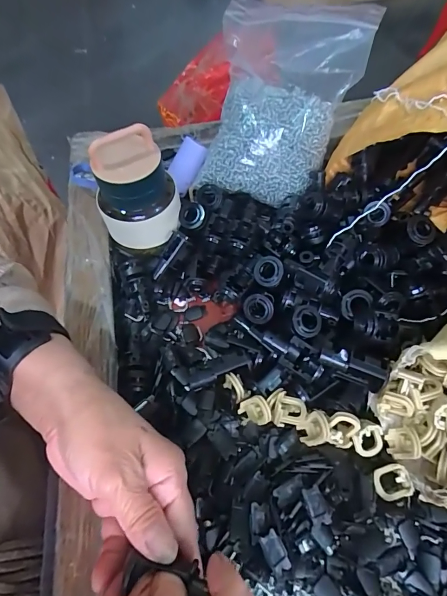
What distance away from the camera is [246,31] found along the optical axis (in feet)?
1.079

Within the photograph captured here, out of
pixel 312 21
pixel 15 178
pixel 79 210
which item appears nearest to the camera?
pixel 312 21

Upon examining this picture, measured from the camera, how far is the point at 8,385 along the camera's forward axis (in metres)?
0.246

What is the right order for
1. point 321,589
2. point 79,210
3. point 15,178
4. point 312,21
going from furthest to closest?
point 15,178 → point 79,210 → point 312,21 → point 321,589

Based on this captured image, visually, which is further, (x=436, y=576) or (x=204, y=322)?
(x=204, y=322)

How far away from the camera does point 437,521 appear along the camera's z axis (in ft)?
0.831

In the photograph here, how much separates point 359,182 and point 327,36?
15.2cm

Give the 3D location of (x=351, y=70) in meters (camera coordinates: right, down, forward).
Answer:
(0.131, -0.233, 0.350)

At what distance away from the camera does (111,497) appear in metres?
0.200

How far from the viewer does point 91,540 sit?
0.263 metres

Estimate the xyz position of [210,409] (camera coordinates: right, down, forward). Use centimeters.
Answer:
(-1.0, 8.8, 29.7)

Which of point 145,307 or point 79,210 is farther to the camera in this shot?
point 79,210

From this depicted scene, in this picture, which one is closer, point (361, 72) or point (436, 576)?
point (436, 576)

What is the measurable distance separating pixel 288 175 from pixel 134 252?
17.8 centimetres

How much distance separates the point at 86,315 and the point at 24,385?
0.381 feet

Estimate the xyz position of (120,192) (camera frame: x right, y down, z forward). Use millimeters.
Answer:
(-89, -92, 310)

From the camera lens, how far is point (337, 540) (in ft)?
0.841

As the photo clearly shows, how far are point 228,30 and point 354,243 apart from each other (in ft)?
0.774

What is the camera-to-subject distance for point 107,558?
21.7cm

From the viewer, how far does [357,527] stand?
0.825ft

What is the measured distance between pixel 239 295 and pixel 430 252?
0.176 m

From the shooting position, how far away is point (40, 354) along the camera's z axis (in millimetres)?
238

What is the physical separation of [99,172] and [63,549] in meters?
0.281
